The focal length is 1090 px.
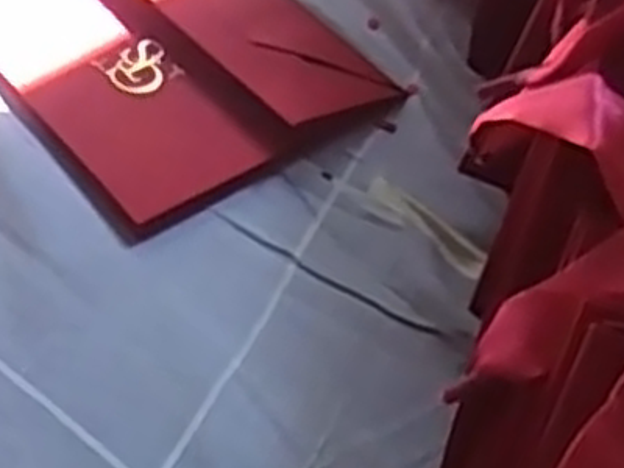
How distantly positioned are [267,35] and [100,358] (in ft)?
0.555

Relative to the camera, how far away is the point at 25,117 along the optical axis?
423mm

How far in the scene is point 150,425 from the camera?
13.80 inches

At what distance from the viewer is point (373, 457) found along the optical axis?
0.358 m

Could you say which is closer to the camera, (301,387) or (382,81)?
(301,387)

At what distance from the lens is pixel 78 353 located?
0.364 meters

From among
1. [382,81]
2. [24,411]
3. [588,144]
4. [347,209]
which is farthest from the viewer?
[382,81]

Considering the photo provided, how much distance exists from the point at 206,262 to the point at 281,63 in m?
0.102

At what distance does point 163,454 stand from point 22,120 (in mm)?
154

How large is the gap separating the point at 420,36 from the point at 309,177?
0.102 meters

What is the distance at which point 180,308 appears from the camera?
0.383m

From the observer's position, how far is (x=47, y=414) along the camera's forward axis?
1.130 feet

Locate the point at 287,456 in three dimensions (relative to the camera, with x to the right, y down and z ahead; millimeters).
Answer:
(-8, 72, 352)

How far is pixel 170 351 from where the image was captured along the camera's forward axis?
1.221 ft

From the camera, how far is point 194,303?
0.386 m

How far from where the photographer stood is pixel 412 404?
374 millimetres

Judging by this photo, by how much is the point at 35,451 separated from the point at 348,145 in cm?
18.5

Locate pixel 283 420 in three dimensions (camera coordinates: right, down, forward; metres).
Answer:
(-0.010, 0.062, 0.361)

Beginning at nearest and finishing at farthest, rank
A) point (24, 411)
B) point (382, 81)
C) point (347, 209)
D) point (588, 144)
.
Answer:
point (588, 144) < point (24, 411) < point (347, 209) < point (382, 81)

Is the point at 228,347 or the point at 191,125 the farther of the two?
the point at 191,125

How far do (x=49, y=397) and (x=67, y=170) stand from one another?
0.098 metres

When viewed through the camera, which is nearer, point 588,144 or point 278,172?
point 588,144

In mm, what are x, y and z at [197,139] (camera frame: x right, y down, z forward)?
(-45, -37, 430)
